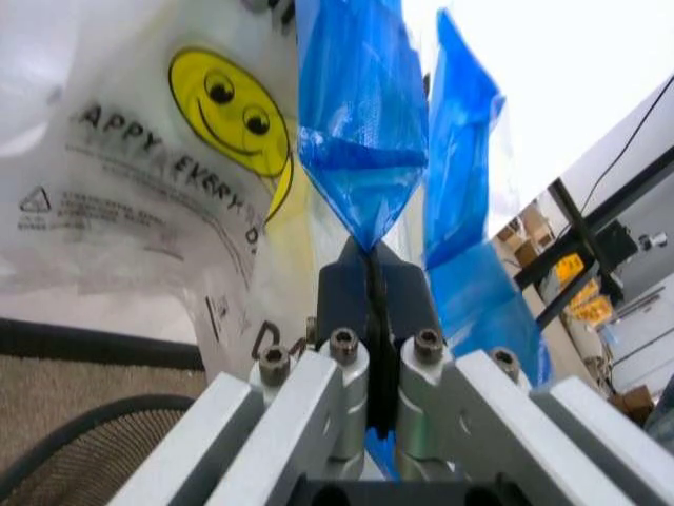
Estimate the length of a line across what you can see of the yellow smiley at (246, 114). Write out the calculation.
Real size ≈ 6.1 cm
Opposite edges: (211, 145), (269, 95)
Apparent size = √((269 - 211)² + (145 - 95)²) = 77 px
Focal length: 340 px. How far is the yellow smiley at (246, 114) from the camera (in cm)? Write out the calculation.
Depth = focal length × real size / apparent size = 340 × 6.1 / 77 = 26.9 cm
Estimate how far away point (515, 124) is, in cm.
47.0
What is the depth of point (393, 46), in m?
0.126
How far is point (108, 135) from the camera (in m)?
0.260
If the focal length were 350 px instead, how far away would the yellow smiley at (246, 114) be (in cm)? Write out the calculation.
Depth = focal length × real size / apparent size = 350 × 6.1 / 77 = 27.7 cm
